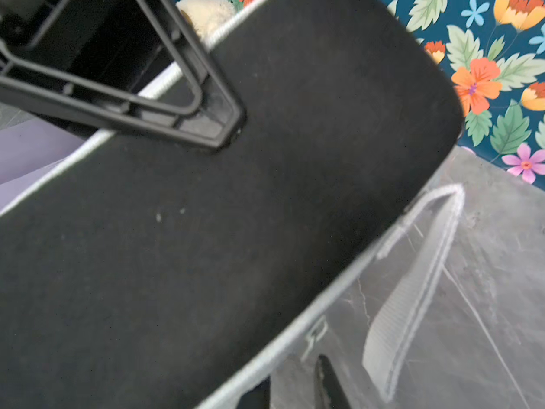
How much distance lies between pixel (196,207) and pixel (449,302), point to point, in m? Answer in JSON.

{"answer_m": 0.309}

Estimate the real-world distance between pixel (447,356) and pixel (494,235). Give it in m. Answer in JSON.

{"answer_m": 0.176}

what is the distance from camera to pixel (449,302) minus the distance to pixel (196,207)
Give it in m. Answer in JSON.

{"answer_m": 0.210}

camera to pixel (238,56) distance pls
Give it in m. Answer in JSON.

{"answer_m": 0.096}

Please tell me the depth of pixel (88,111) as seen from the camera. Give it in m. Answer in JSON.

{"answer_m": 0.091}

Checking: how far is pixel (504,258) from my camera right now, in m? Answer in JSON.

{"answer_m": 0.334}

